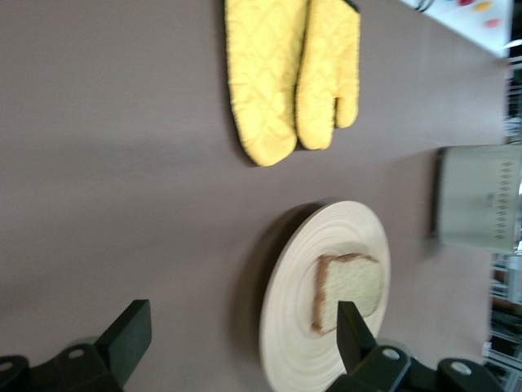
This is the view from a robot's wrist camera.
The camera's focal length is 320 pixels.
The vector from the plate @ (292, 326) to the spot at (53, 322) has a length of 11.5 in.
The vector from the spot at (304, 298) to the spot at (501, 203) has a length of 20.9 in.
The plate @ (292, 326) is at a depth of 17.3 in.
Of the spot at (157, 326) and the spot at (80, 154), the camera is farther from the spot at (157, 326).
The z-distance from the camera to the spot at (53, 322) is 10.2 in.
